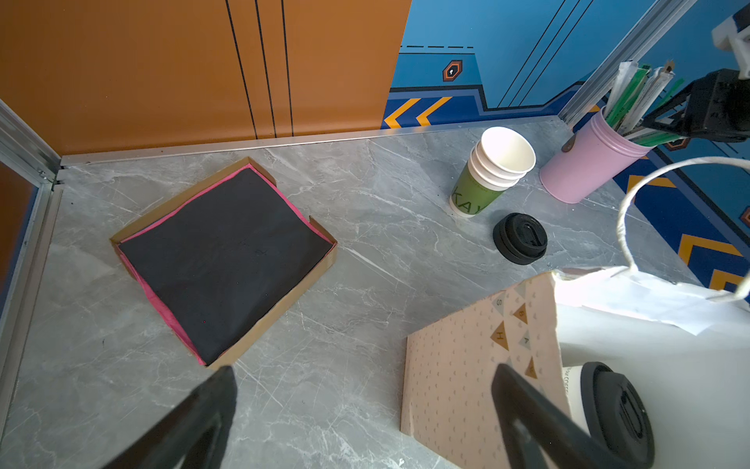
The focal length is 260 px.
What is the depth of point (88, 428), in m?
0.284
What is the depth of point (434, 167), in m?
0.566
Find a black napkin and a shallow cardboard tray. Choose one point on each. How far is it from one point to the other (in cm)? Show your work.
Black napkin: at (227, 256), depth: about 35.5 cm
Shallow cardboard tray: at (279, 311), depth: about 34.8 cm
Difference in the image plane: about 9.9 cm
Depth difference = 35.5 - 34.8 = 0.7 cm
Distance = sqrt(difference in the image plane^2 + depth difference^2) = sqrt(9.9^2 + 0.7^2) = 9.9 cm
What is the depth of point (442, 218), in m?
0.502
